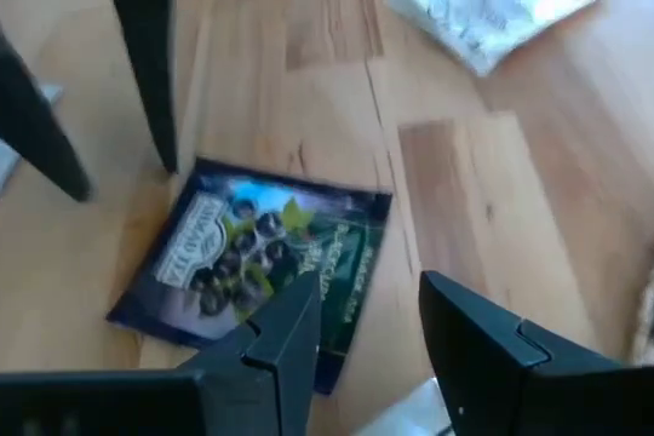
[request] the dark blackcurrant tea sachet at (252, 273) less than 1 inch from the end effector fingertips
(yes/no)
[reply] No.
